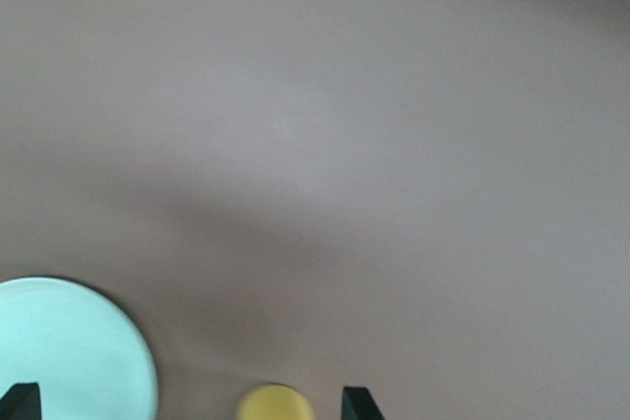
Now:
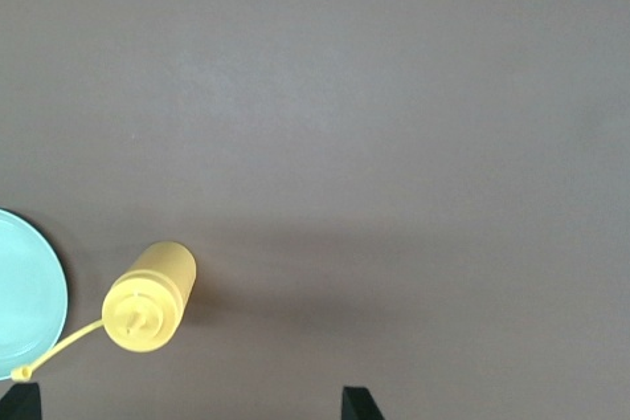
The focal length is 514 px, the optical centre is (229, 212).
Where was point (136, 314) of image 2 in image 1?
out of view
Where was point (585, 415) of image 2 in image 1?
out of view
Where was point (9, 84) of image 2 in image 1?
[154, 146]
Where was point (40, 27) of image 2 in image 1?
[213, 91]
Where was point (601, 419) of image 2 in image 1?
out of view
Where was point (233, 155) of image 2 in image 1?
[395, 311]
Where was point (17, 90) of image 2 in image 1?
[161, 157]
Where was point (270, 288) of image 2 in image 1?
out of view
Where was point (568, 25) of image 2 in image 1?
out of view
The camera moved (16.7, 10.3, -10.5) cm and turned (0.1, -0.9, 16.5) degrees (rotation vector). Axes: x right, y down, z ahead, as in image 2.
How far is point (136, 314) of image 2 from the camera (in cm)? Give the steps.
Same point in image 1: out of view, so can't triangulate
Estimated depth ≈ 39.6 cm
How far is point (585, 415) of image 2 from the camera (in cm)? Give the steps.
Same point in image 1: out of view, so can't triangulate
Estimated depth ≈ 56.5 cm
